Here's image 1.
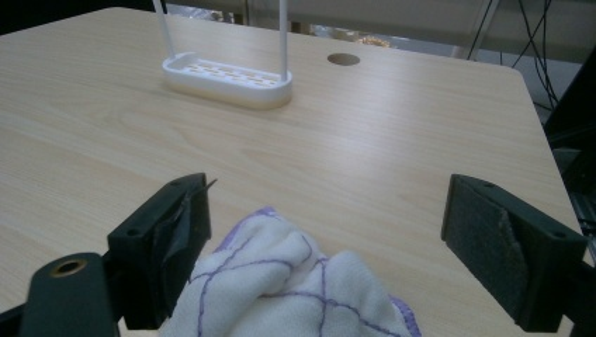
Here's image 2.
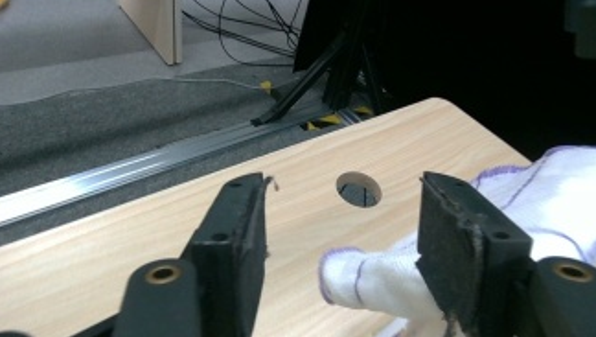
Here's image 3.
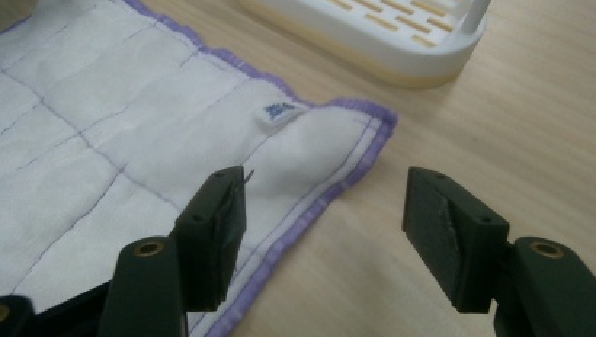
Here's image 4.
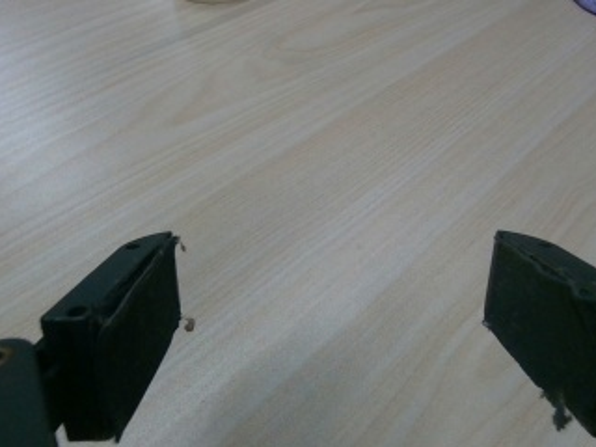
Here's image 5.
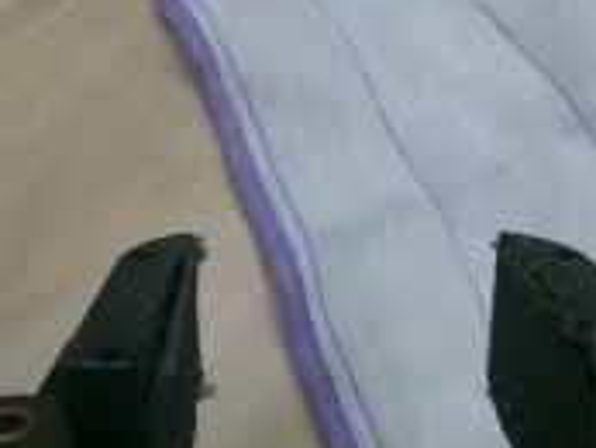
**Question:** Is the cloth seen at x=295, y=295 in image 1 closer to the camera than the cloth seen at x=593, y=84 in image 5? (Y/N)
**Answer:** Y.

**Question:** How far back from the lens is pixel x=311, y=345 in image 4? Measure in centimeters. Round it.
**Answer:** 14

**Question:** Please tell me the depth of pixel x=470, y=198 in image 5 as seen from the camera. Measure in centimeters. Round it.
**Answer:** 19

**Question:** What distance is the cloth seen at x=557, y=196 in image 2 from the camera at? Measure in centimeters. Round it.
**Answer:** 15

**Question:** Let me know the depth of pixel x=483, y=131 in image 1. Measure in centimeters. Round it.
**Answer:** 32

